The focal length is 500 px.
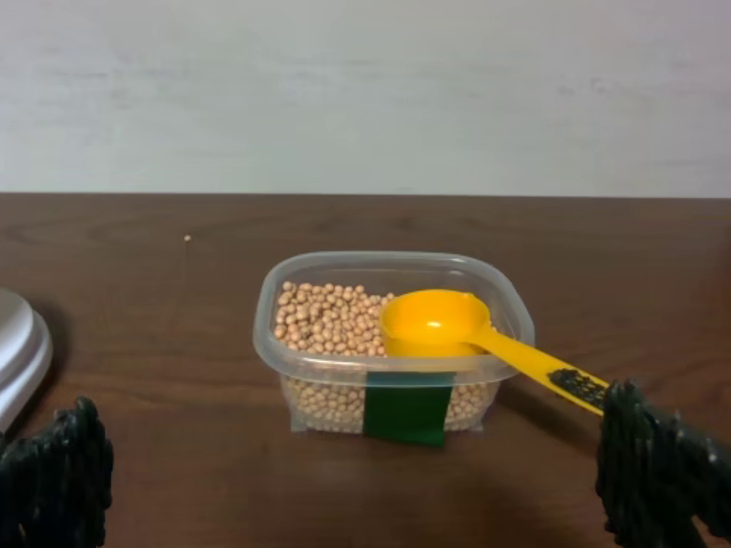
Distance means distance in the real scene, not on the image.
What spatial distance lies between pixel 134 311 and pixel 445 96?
398mm

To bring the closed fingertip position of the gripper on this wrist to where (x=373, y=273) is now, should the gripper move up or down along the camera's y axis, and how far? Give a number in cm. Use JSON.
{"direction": "up", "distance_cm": 3.5}

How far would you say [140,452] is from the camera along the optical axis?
11.12 inches

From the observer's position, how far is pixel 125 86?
53.0 cm

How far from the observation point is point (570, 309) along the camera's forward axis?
1.405 ft

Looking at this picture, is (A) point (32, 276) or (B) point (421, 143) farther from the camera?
(B) point (421, 143)

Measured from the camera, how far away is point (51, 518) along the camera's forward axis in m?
0.08

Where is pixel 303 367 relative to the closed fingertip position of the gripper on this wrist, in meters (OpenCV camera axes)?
(-0.027, 0.014, 0.157)

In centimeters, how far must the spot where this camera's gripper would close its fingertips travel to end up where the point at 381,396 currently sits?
17.8

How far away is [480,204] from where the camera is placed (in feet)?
1.99

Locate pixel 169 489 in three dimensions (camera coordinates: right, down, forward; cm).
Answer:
(-10.7, 11.8, 26.4)

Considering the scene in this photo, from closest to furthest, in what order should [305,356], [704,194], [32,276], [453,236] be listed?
[305,356], [32,276], [453,236], [704,194]

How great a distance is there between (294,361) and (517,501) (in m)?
0.14

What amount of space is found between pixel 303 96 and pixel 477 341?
0.39 meters

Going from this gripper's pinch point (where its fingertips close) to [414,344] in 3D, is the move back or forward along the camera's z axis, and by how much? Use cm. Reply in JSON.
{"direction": "forward", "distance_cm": 18.2}

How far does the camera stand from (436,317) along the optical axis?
301 mm

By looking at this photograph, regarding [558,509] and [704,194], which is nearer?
[558,509]

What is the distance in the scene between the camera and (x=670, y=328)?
411 mm

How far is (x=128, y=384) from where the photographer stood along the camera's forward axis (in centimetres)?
32.7

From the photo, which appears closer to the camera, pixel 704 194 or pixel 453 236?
pixel 453 236

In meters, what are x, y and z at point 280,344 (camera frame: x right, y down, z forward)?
(-0.045, 0.038, 0.261)

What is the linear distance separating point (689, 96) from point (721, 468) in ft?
2.14

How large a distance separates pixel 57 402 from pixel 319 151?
1.267 feet

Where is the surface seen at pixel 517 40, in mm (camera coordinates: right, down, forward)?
(162, -251, 536)

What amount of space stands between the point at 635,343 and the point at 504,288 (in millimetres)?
148

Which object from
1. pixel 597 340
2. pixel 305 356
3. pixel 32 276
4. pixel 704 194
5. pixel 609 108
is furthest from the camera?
pixel 704 194

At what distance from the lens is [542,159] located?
61.0cm
